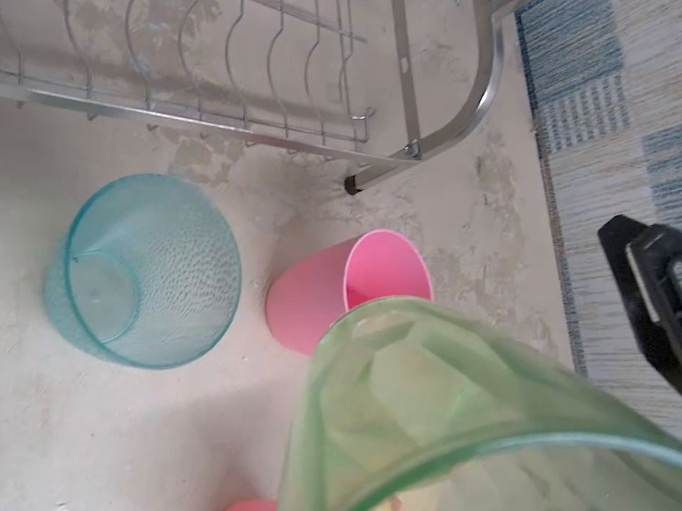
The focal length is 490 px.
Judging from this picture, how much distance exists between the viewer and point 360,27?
0.494 meters

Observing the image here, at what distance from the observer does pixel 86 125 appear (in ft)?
0.976

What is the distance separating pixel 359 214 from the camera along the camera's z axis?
450mm

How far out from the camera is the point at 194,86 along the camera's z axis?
356 millimetres

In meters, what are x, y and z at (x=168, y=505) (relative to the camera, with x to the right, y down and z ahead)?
(-0.111, 0.149, 0.293)

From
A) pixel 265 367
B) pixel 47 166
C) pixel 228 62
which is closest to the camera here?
pixel 47 166

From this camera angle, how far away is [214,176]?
1.166 feet

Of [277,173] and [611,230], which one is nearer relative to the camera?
[611,230]

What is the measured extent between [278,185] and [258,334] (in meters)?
0.114

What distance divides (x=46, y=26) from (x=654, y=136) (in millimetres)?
663

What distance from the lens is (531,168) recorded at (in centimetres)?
67.5

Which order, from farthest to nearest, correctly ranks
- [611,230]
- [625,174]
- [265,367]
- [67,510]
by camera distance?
[625,174]
[265,367]
[611,230]
[67,510]

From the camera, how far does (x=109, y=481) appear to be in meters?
0.271

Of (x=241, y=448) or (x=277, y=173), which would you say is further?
(x=277, y=173)

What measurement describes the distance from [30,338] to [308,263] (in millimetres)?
178

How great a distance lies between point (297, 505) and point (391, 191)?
1.375 feet

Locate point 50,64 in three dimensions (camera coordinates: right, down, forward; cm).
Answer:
(-18.4, -11.2, 28.9)

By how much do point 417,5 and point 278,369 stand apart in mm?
414

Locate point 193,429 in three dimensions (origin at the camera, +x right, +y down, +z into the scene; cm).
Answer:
(-10.0, 10.9, 31.2)

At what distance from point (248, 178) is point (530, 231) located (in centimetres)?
41.0

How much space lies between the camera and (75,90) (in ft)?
0.974

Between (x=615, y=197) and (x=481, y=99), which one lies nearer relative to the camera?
(x=481, y=99)

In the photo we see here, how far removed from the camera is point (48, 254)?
0.886 ft
